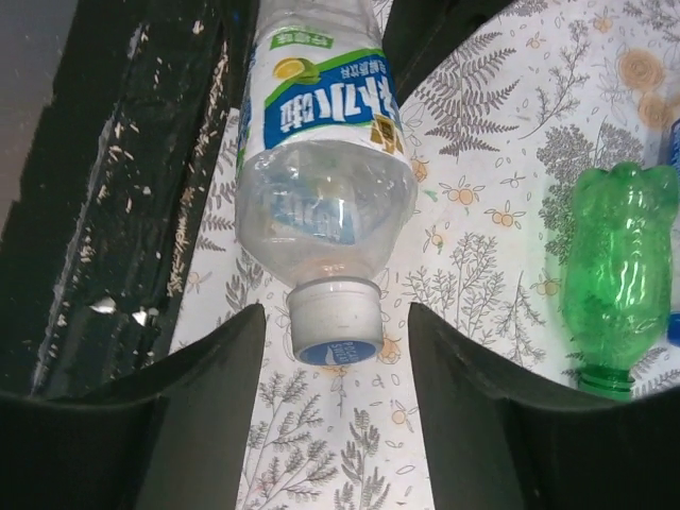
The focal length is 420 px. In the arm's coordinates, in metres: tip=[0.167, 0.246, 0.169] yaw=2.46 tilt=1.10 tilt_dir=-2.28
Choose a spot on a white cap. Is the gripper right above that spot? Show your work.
White cap: at (336, 319)
Going straight down, the gripper lands at: (336, 313)
Gap right in the image ≈ 0.000 m
Gap up in the image ≈ -0.004 m
Image right, in the arm's axes = (cos(yaw), sin(yaw)) = (cos(2.46), sin(2.46)) = (-0.777, 0.630)
Image up, in the arm's axes = (-sin(yaw), cos(yaw)) = (-0.630, -0.777)
Move = gap right × image right + gap up × image up = 0.000 × (-0.777, 0.630) + (-0.004) × (-0.630, -0.777) = (0.003, 0.003) m
New position = tip + move = (0.167, 0.246) + (0.003, 0.003) = (0.170, 0.249) m
Distance to move = √(0.003² + 0.003²) = 0.004 m
Lined up (within 0.02 m)? 0.004 < 0.02, so yes
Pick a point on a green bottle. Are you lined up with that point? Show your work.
Green bottle: at (617, 282)
Going straight down, the gripper lands at: (336, 313)
Gap right in the image ≈ 0.186 m
Gap up in the image ≈ 0.031 m
Image right, in the arm's axes = (cos(yaw), sin(yaw)) = (cos(2.46), sin(2.46)) = (-0.777, 0.630)
Image up, in the arm's axes = (-sin(yaw), cos(yaw)) = (-0.630, -0.777)
Move = gap right × image right + gap up × image up = 0.186 × (-0.777, 0.630) + 0.031 × (-0.630, -0.777) = (-0.164, 0.093) m
New position = tip + move = (0.167, 0.246) + (-0.164, 0.093) = (0.003, 0.339) m
Distance to move = √((-0.164)² + 0.093²) = 0.189 m
Lined up (within 0.02 m)? 0.189 ≥ 0.02, so no
